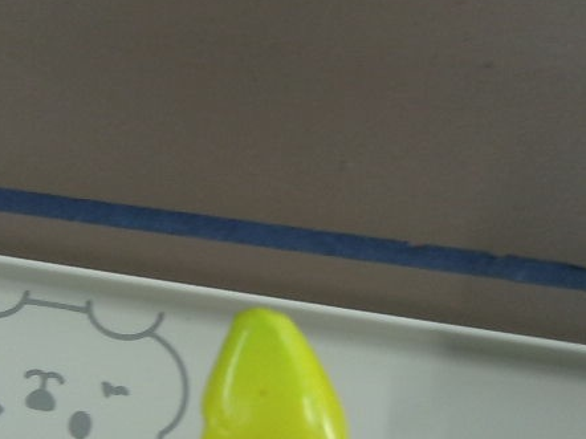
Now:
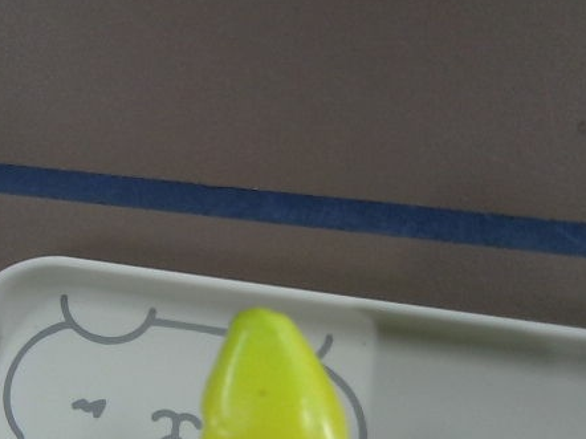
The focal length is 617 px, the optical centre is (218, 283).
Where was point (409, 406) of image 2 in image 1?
hidden
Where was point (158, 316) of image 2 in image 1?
[31, 297]
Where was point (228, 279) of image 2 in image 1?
[86, 268]
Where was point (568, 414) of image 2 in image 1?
[326, 366]
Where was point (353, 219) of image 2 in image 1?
[180, 224]
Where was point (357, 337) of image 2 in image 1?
[180, 312]
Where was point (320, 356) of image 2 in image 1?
[152, 326]
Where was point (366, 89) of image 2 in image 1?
[192, 128]
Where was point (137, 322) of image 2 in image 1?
[14, 302]
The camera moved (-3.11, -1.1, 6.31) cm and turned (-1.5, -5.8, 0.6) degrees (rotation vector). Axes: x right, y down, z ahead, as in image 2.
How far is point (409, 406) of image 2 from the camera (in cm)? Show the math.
Match in image 1: hidden, so can't triangulate
Depth ≈ 17.8 cm
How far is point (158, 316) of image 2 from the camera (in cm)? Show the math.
Match in image 1: (31, 297)
Lens distortion: small
Corrected for the turn = (31, 297) rotated by (1.5, 5.8, -0.6) degrees = (97, 282)
Shift in x = 97 - 158 = -61 px
Pixels from centre = 97 - 218 = -121 px
Depth = (focal length * move right - pixels from centre * move ahead) / shift = (617 * (-3.11) - (-121) * 6.31) / (-61) = (-1918.87 - (-763.51)) / (-61) = -1155.36 / (-61) = 18.9 cm
